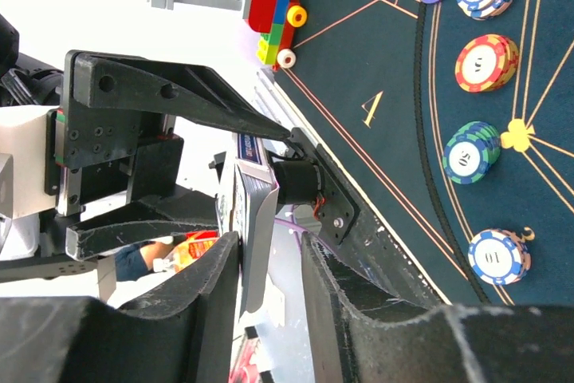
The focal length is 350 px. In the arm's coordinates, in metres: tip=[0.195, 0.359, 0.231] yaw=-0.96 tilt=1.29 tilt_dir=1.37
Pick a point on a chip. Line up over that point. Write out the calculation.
Chip: at (496, 251)
Spot straight below the gripper: (559, 231)
Gap right in the image ≈ -0.033 m
Gap up in the image ≈ -0.019 m
Image right, in the arm's axes = (cos(yaw), sin(yaw)) = (cos(-0.96), sin(-0.96)) = (0.574, -0.819)
Image up, in the arm's axes = (-sin(yaw), cos(yaw)) = (0.819, 0.574)
Move = gap right × image right + gap up × image up = -0.033 × (0.574, -0.819) + (-0.019) × (0.819, 0.574) = (-0.035, 0.016) m
Target = tip + move = (0.195, 0.359) + (-0.035, 0.016) = (0.160, 0.375) m
Length of the move = √((-0.035)² + 0.016²) = 0.038 m
Lined up before moving (within 0.02 m)? 0.038 ≥ 0.02, so no
